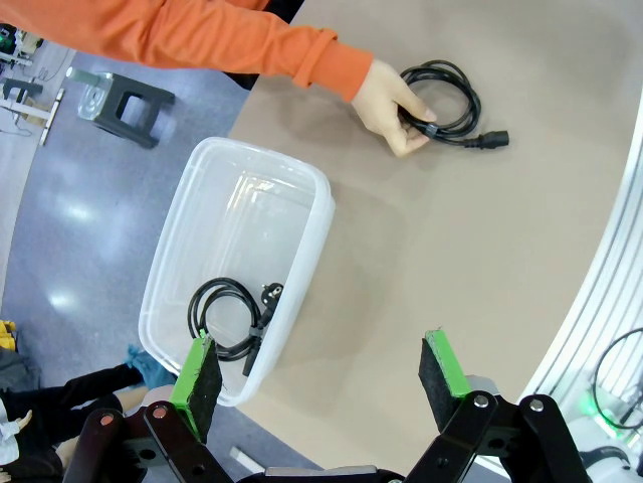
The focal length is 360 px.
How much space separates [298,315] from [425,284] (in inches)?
7.52

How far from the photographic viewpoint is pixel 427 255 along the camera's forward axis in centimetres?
47.9

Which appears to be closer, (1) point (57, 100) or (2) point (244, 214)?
(2) point (244, 214)

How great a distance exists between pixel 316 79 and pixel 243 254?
284 mm

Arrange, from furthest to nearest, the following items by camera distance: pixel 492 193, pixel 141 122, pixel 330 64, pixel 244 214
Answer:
pixel 141 122 > pixel 244 214 > pixel 492 193 > pixel 330 64

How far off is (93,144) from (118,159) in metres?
0.337

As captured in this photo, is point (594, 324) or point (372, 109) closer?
point (372, 109)

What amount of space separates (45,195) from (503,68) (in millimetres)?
3001

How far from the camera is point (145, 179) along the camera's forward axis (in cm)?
183.5

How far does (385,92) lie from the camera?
1.376ft

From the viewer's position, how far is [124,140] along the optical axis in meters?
1.923

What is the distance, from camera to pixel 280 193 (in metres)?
0.548

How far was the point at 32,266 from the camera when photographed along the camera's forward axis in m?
2.281

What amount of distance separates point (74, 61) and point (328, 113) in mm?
2990

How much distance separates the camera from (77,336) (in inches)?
79.93

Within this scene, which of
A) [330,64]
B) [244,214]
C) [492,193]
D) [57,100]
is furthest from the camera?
[57,100]

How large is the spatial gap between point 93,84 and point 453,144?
1.798 metres

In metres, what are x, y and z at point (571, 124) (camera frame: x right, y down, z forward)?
(0.359, -0.177, 0.413)

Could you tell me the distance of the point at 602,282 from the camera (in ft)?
1.657

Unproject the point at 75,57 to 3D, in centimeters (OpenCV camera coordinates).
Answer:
(-204.0, -158.5, 225.3)

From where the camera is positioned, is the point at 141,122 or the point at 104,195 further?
the point at 104,195

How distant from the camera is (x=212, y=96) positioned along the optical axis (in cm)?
170.9

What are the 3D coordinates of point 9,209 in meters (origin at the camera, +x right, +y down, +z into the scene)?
(-2.824, -0.347, 2.430)
